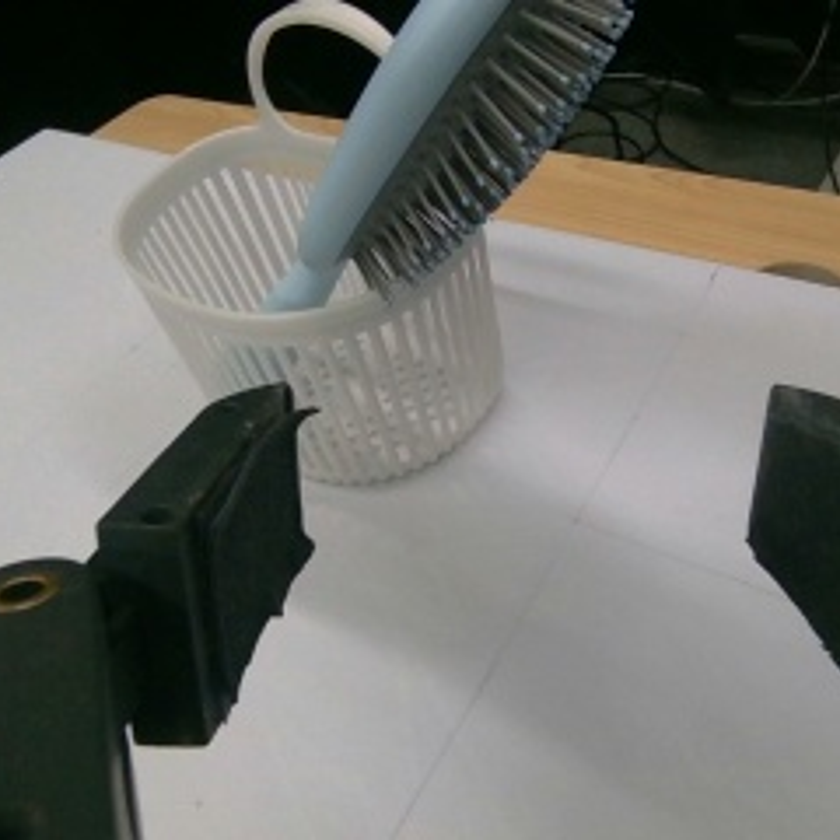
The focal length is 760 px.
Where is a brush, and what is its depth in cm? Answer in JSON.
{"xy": [481, 82], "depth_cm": 16.7}
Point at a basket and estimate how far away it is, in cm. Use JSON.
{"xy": [390, 362], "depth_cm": 24.3}
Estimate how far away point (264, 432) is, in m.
0.092
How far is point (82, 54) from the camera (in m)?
1.214
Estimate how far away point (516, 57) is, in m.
0.165
